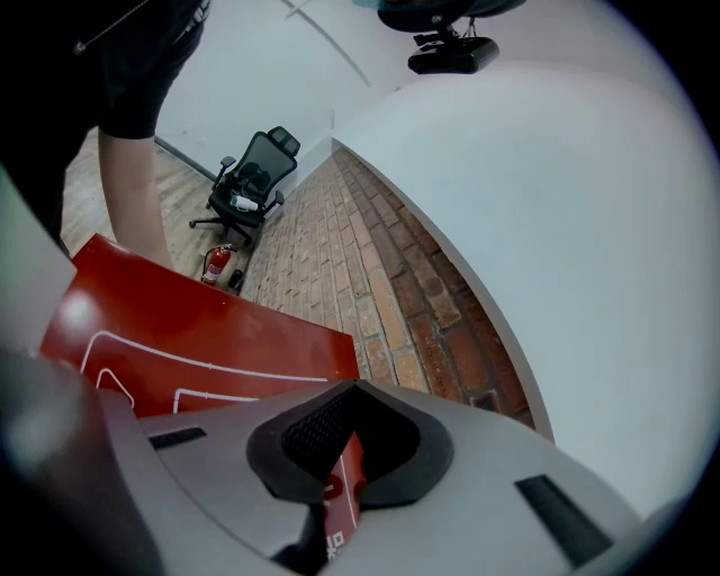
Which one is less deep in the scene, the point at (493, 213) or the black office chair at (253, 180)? point at (493, 213)
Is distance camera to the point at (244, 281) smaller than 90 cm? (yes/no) no
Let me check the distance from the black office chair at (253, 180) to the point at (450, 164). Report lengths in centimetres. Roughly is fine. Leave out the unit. 187
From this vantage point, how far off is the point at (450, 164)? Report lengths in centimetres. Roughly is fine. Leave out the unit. 27
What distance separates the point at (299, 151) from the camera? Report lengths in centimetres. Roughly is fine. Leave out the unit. 153
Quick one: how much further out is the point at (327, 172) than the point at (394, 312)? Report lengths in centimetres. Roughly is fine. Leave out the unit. 89
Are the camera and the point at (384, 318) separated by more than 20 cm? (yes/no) yes
